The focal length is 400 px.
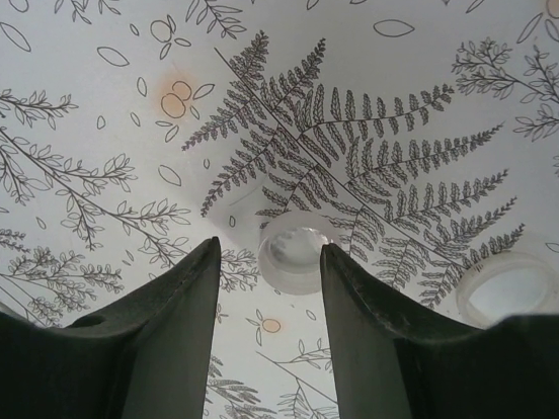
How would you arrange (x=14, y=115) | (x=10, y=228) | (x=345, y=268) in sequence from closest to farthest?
(x=345, y=268), (x=14, y=115), (x=10, y=228)

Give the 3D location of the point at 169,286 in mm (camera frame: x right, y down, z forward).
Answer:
(-27, 19, 98)

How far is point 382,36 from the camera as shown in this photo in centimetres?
12.4

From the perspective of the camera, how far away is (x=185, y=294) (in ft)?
0.306

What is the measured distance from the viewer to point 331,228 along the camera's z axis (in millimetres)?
158

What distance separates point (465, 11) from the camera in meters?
0.120

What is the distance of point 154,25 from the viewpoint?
125mm

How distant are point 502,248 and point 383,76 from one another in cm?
8.7

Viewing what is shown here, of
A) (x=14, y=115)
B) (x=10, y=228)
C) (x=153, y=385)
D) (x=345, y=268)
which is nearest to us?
(x=153, y=385)

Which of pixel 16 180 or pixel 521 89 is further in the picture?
pixel 16 180

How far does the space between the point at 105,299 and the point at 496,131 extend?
174 mm

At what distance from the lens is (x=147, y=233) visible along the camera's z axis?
0.162 metres

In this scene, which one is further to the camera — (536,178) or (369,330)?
(536,178)

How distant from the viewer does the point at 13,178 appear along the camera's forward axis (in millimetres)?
152

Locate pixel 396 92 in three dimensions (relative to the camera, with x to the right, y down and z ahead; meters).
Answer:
(0.039, -0.039, 0.133)

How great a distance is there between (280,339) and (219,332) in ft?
0.094

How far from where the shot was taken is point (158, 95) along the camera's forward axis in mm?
135

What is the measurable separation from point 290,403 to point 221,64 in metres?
0.171

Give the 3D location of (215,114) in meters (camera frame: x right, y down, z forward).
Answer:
(-0.023, -0.033, 0.138)

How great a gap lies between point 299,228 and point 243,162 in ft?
0.114

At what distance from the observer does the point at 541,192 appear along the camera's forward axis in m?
0.148

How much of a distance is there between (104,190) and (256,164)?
61 millimetres
